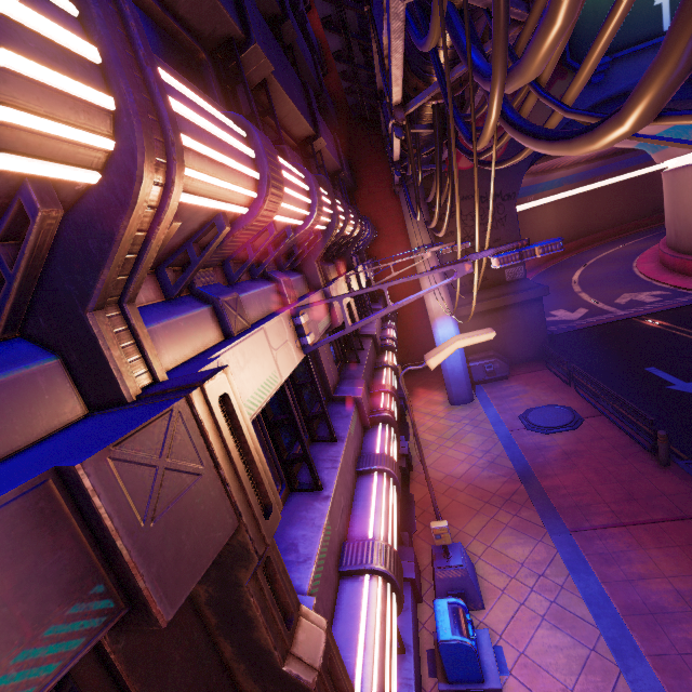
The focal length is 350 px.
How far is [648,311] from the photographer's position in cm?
2134

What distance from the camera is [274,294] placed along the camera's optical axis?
4.82m

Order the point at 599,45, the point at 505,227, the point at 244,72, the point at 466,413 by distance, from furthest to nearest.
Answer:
the point at 505,227 > the point at 466,413 > the point at 244,72 > the point at 599,45

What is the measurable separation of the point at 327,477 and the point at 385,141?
16189 millimetres

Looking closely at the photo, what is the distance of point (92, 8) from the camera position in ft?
4.32

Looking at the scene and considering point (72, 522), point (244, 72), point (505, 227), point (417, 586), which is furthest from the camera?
point (505, 227)

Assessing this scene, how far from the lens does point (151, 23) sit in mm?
4203

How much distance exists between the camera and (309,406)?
6.39 meters

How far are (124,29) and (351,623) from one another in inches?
185

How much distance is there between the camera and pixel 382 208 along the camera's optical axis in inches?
797

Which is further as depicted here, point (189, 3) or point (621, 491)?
point (621, 491)

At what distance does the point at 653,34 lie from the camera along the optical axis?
47.3 ft

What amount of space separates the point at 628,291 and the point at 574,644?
91.9 ft

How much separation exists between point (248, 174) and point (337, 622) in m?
4.26

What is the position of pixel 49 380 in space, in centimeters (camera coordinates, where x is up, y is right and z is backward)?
(-17, -146, -171)

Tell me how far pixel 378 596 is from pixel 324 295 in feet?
15.1

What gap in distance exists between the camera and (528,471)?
11227 millimetres

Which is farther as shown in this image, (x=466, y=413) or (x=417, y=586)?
(x=466, y=413)

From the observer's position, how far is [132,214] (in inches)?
60.6

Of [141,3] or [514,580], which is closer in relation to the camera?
[141,3]

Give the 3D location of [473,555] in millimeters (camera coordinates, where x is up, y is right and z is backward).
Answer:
(-5442, 3305, -9000)

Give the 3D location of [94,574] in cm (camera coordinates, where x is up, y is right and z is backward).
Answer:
(-85, -93, -129)

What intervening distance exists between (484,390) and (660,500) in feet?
28.3
